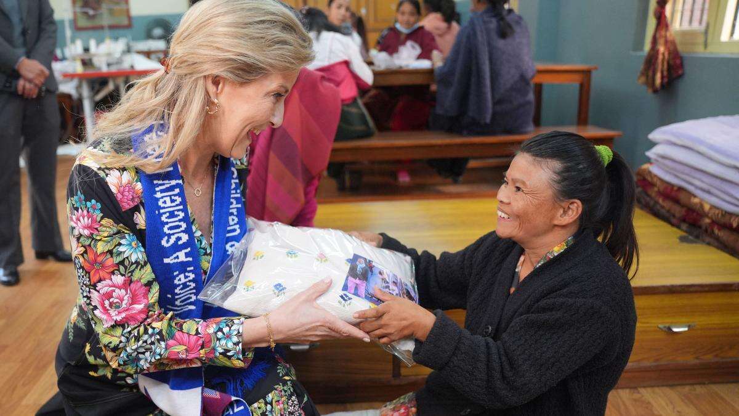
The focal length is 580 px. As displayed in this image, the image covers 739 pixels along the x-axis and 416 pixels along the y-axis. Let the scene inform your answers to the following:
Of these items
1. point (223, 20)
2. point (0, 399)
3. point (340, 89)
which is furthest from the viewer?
point (340, 89)

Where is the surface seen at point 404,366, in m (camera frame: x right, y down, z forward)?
(0.10, 0.47, 1.74)

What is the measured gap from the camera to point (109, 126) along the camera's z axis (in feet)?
3.73

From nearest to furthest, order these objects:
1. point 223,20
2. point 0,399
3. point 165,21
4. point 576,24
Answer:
point 223,20 < point 0,399 < point 576,24 < point 165,21

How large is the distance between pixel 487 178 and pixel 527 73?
124 centimetres

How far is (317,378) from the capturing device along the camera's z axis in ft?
5.82

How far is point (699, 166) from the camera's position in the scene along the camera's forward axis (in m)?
1.97

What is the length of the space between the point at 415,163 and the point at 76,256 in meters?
3.78

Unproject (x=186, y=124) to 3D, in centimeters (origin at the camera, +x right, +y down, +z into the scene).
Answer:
(-34, -16, 109)

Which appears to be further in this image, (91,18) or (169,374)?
(91,18)

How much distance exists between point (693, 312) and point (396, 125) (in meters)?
2.74

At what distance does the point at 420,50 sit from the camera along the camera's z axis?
4.91 m

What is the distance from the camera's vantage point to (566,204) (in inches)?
44.4

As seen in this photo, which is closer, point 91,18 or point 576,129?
point 576,129

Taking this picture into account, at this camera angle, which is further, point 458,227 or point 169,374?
point 458,227

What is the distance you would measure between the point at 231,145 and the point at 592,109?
3.37 m

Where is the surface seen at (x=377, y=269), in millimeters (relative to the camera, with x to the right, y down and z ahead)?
(16, 127, 1214)

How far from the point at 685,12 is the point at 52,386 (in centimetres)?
320

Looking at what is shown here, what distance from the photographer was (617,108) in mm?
3557

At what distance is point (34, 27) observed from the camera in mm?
2768

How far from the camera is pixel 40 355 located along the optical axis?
2102 millimetres

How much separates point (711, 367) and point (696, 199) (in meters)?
0.58

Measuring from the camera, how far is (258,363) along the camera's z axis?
1.25 m
